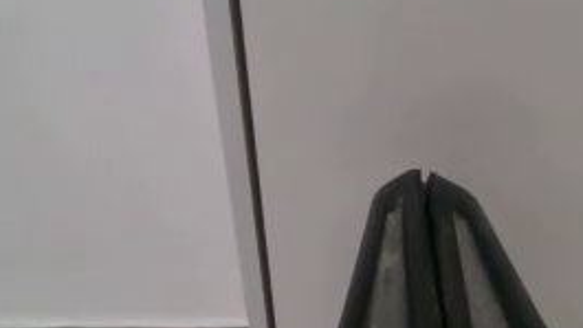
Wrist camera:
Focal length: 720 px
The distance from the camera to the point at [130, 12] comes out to 59.4 centimeters.
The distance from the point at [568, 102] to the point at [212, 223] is 47.0 centimeters.
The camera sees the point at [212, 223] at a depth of 70.5 centimeters.
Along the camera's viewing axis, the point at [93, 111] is 64.7 centimeters out.
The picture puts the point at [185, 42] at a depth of 60.3 centimeters.
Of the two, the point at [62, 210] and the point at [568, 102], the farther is the point at [62, 210].
